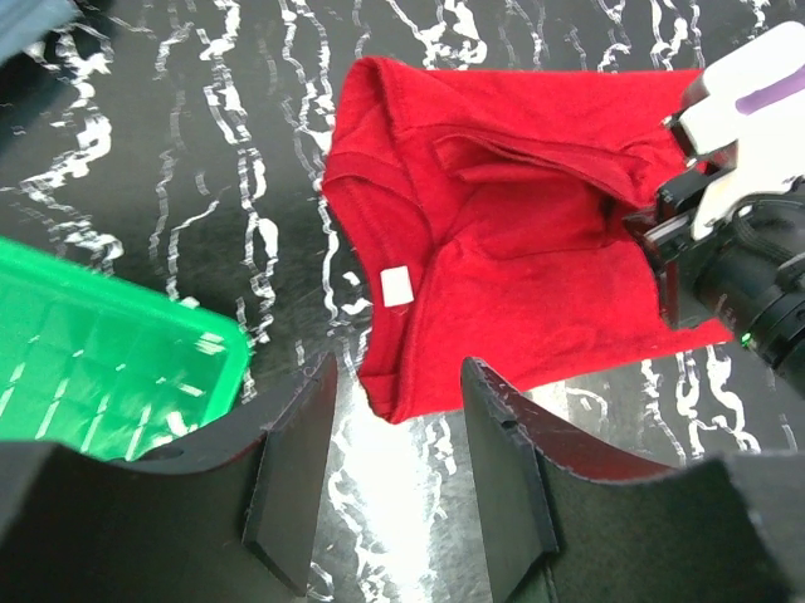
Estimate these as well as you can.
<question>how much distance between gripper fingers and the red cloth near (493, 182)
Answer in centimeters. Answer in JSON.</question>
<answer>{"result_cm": 26}</answer>
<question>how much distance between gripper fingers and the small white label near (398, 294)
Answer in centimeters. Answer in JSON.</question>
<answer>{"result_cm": 20}</answer>
